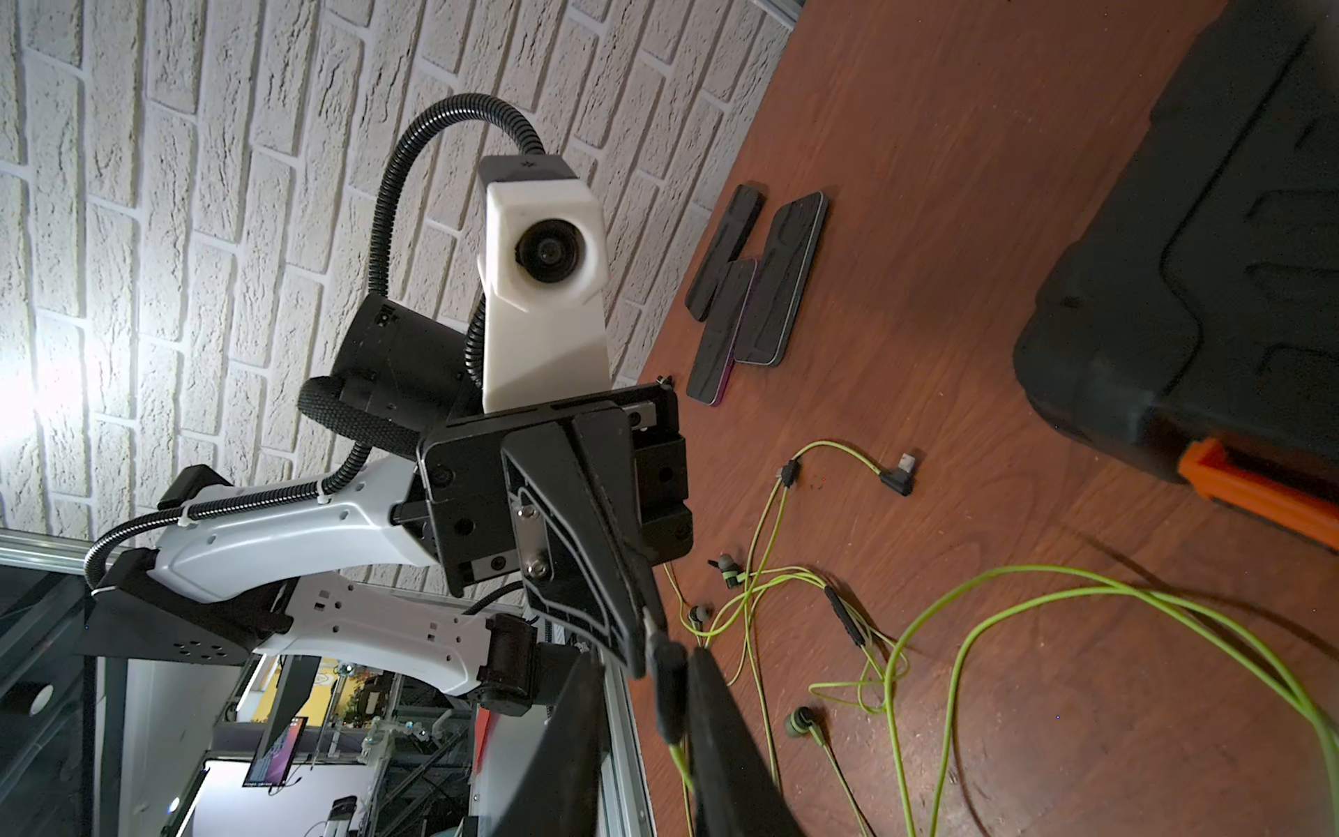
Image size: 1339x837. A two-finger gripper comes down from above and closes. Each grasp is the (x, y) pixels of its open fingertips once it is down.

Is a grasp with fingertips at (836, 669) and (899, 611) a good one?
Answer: Yes

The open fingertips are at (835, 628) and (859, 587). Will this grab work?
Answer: Yes

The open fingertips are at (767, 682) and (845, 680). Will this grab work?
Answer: No

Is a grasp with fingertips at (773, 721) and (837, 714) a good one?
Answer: Yes

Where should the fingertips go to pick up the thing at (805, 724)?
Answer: [[766, 718], [848, 728]]

